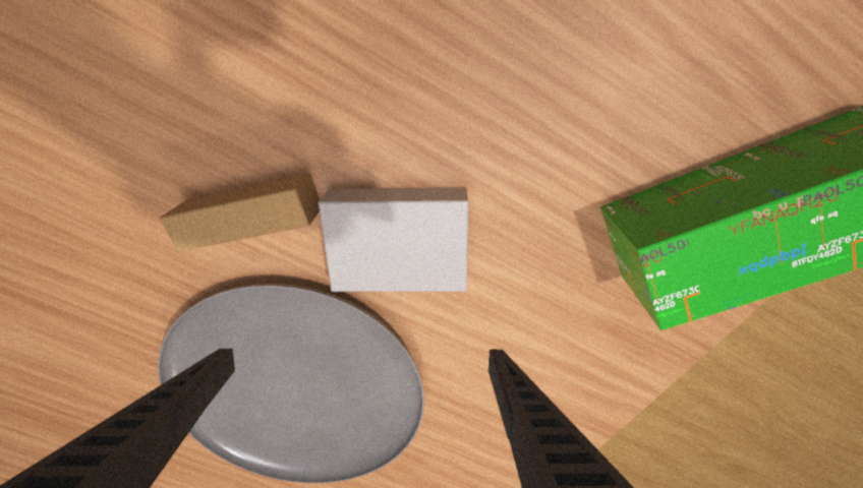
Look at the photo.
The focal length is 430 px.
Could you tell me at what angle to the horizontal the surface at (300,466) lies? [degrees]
25

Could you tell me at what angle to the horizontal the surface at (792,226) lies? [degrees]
0

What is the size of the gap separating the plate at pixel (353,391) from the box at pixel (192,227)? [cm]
3.8

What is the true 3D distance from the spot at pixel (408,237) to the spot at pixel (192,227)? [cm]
12.7

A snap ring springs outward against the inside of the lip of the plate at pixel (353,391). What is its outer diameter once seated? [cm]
20.0

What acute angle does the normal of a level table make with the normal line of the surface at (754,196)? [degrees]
90

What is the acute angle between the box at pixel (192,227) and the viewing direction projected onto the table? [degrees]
74

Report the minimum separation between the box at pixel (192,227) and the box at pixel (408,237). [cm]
0.5

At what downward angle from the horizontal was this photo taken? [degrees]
64

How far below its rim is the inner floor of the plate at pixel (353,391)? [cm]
1.3

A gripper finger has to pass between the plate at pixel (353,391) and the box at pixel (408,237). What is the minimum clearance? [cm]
0.9

